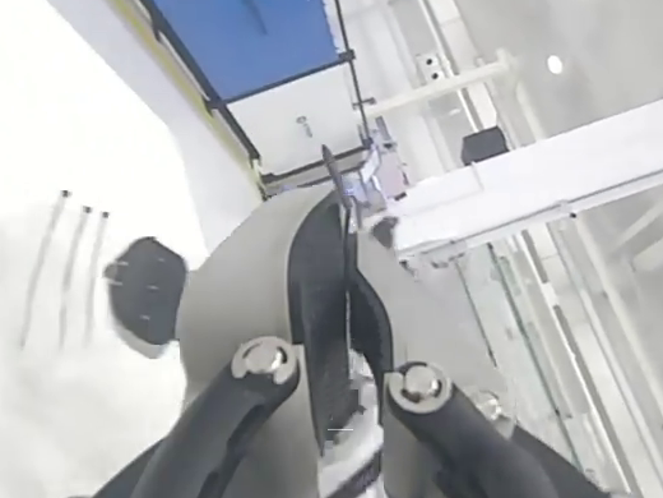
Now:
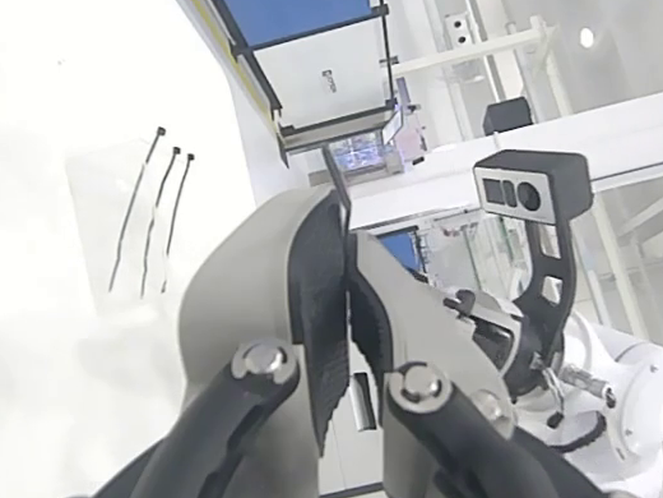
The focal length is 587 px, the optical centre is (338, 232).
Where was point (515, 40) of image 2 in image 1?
[484, 72]
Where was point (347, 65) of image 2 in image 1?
[321, 110]
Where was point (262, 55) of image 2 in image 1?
[235, 108]
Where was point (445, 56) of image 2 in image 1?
[420, 93]
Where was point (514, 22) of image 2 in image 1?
[482, 55]
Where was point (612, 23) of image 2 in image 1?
[578, 49]
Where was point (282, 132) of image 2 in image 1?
[262, 180]
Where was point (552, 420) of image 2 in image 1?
hidden
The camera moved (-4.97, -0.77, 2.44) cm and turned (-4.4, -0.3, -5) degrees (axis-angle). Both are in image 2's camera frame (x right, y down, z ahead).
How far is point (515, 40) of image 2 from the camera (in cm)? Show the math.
Match in image 1: (484, 72)
Lens distortion: small
With the camera's turn undone = (484, 72) rotated by (4.4, 0.3, 5) degrees = (506, 36)
Shift in x = 506 − 515 = -9 px, too small to triangulate
Depth ≈ 462.2 cm
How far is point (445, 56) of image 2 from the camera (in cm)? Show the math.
Match in image 1: (420, 93)
Lens distortion: small
With the camera's turn undone = (420, 93) rotated by (4.4, 0.3, 5) degrees = (439, 52)
Shift in x = 439 − 445 = -6 px, too small to triangulate
Depth ≈ 471.6 cm
